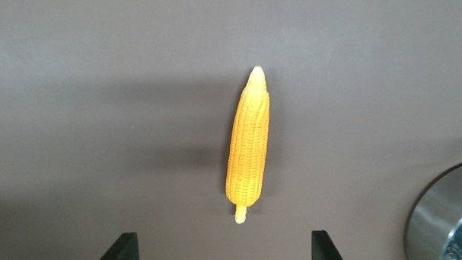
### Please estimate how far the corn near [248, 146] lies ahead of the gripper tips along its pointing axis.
0.211 m along the approach axis.

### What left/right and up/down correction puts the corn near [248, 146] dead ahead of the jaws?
Move 0.017 m to the right and 0.012 m up to align with the corn near [248, 146].

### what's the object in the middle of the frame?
an ear of corn, maybe a toy

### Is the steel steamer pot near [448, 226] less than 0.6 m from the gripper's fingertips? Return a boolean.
true

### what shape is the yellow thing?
long, tapered cylinder

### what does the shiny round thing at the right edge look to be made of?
metal, likely steel

